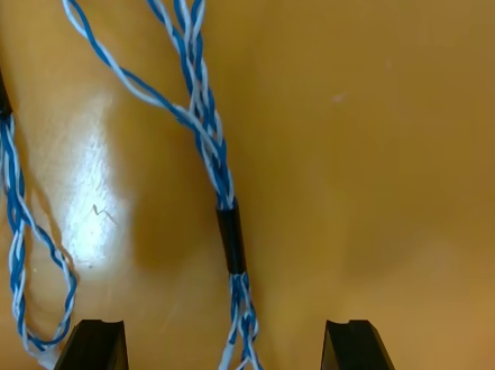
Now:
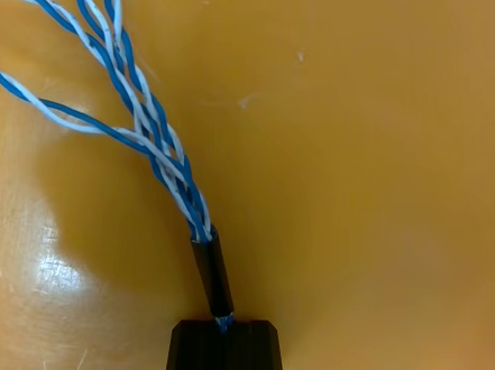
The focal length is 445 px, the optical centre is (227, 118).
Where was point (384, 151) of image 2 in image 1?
[448, 148]
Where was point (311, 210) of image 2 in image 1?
[382, 193]
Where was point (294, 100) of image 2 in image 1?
[379, 101]
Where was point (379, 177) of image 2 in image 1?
[442, 169]
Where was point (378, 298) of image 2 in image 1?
[430, 273]
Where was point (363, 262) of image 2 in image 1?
[420, 241]
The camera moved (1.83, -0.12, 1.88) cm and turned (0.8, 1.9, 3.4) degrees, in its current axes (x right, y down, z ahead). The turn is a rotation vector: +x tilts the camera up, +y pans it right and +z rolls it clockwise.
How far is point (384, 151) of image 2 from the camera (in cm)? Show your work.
Same point in image 1: (448, 148)
Lens distortion: small
With the camera's turn undone = (448, 148) rotated by (-0.8, -1.9, -3.4) degrees = (432, 141)
Disparity in x = 432 - 384 = 48 px
Pixels from centre = 432 - 227 = 205 px
Depth = (focal length * move right - pixels from centre * move ahead) / disparity = (445 * 1.83 - 205 * 1.88) / 48 = (814.35 - 385.4) / 48 = 428.95 / 48 = 8.9 cm
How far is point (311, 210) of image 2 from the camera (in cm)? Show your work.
Same point in image 1: (382, 193)
Lens distortion: small
With the camera's turn undone = (382, 193) rotated by (-0.8, -1.9, -3.4) degrees = (370, 190)
Disparity in x = 370 - 311 = 59 px
Pixels from centre = 370 - 227 = 143 px
Depth = (focal length * move right - pixels from centre * move ahead) / disparity = (445 * 1.83 - 143 * 1.88) / 59 = (814.35 - 268.84) / 59 = 545.51 / 59 = 9.2 cm
